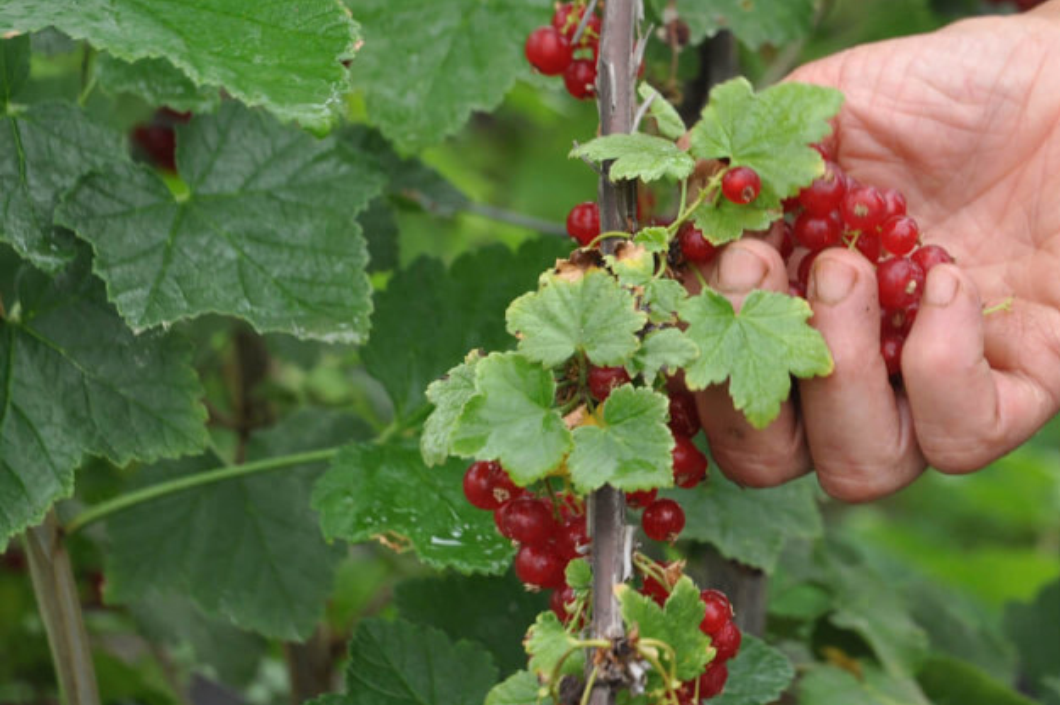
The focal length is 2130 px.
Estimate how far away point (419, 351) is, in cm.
48.5
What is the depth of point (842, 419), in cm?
42.5
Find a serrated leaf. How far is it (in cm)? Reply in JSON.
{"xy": [234, 229], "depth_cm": 44.7}
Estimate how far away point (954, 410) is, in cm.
42.5
